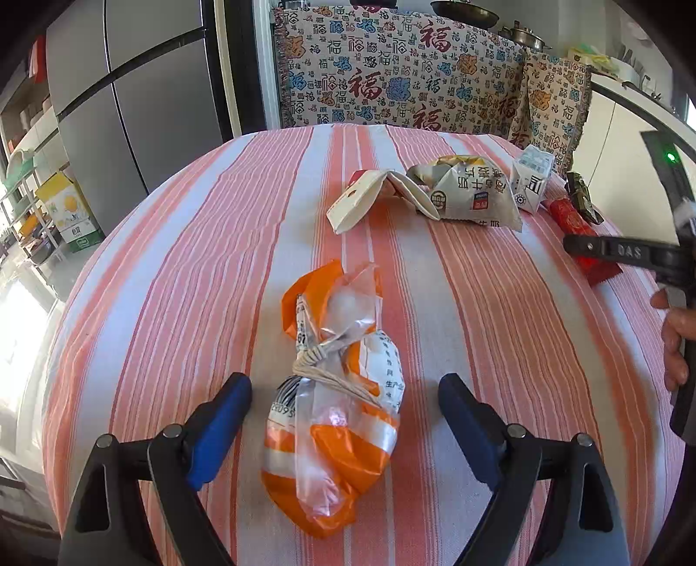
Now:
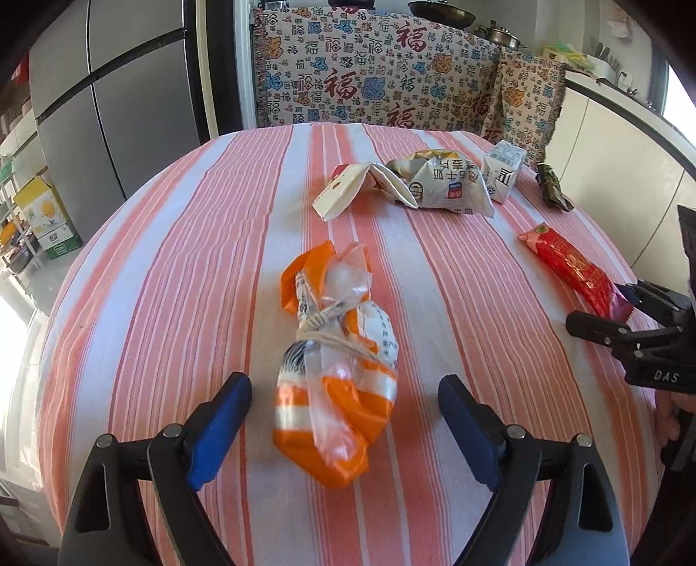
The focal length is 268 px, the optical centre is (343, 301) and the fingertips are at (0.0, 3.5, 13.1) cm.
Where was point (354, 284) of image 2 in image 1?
[360, 314]
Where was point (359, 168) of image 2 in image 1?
[376, 175]
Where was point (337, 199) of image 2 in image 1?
[351, 210]
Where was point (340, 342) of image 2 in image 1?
[337, 382]
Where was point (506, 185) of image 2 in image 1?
[536, 193]
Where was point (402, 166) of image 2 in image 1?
[425, 172]
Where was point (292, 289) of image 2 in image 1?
[293, 313]
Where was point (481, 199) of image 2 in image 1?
[509, 210]
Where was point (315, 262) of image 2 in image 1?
[317, 286]
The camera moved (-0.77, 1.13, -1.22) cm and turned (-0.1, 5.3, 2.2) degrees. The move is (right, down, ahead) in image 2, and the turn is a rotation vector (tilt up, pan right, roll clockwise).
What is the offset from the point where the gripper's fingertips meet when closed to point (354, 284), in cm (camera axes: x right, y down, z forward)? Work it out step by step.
Match in image 1: (360, 314)
Lens distortion: small
Corrected for the turn = (360, 314) rotated by (0.1, -5.3, -2.2) degrees = (336, 313)
Parallax in y = 313 − 284 = 29 px
Pixels from centre = 313 − 301 = 12 px
Depth = (focal length × move down − pixels from centre × move ahead) ÷ parallax = (268 × 1.13 − 12 × (-1.22)) ÷ 29 = (302.84 − (-14.64)) ÷ 29 = 317.48 ÷ 29 = 10.9 cm
Right of the camera = (x − centre x) × depth ÷ focal length = (354 − 343) × 10.9 ÷ 268 = 0.4 cm
Down from the camera = (y − centre y) × depth ÷ focal length = (284 − 301) × 10.9 ÷ 268 = -0.7 cm
Offset = (right, down, depth) − fingertips = (0.4, -0.7, 10.9) − (0.0, 3.5, 13.1) = (0.4, -4.2, -2.2) cm
If I closed now, would that point be between the fingertips? no
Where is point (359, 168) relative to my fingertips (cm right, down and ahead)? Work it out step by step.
Match in image 1: (376, 175)
Lens distortion: too large to triangulate
Depth by eye ≈ 16.1 cm
Right of the camera ≈ 1.0 cm
Down from the camera ≈ -8.8 cm
Offset = (right, down, depth) − fingertips = (1.0, -8.8, 16.1) − (0.0, 3.5, 13.1) = (1.0, -12.3, 3.0) cm
If I closed now, would that point be between the fingertips? no
